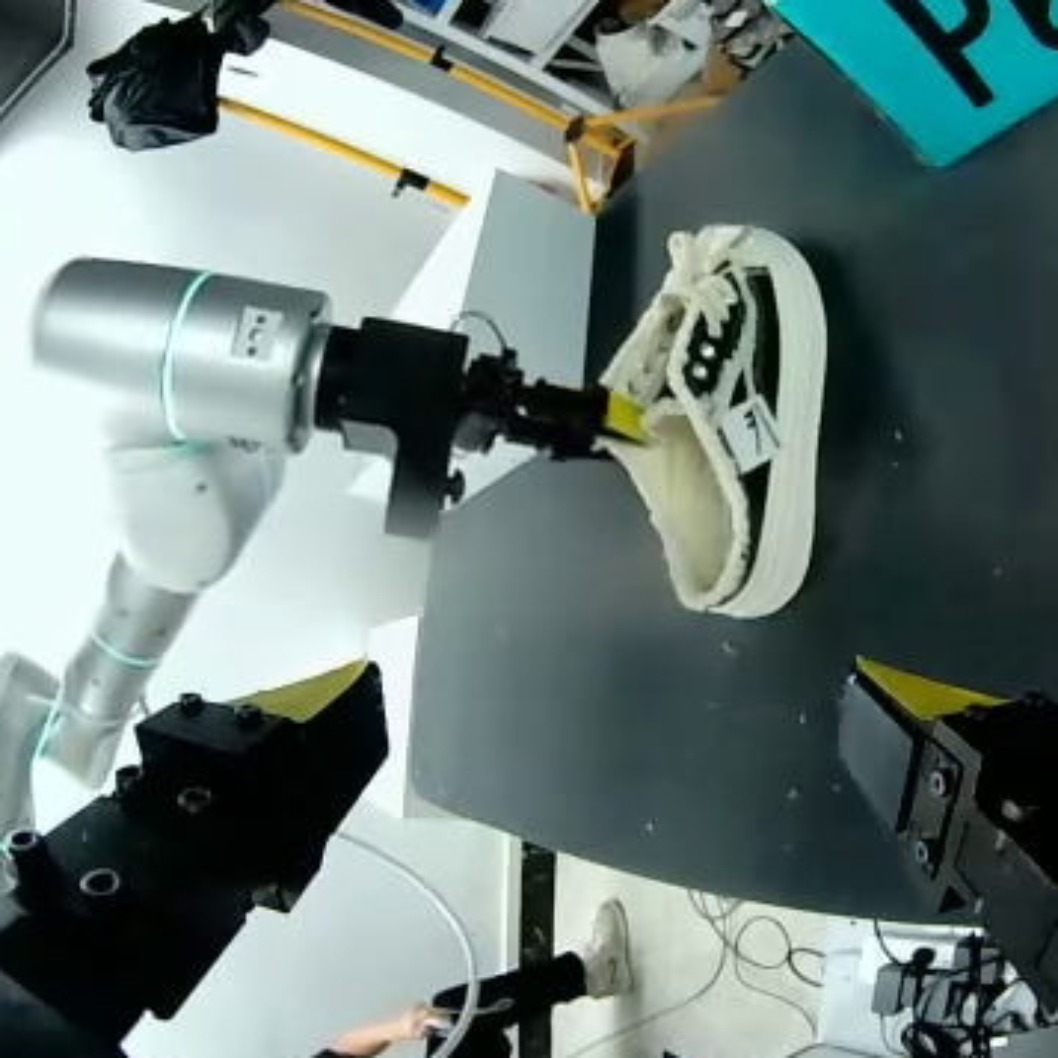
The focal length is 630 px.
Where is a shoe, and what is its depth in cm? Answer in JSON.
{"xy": [721, 360], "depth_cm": 34.2}
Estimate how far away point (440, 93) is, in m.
1.973
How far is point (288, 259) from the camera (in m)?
1.689
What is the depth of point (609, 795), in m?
0.409
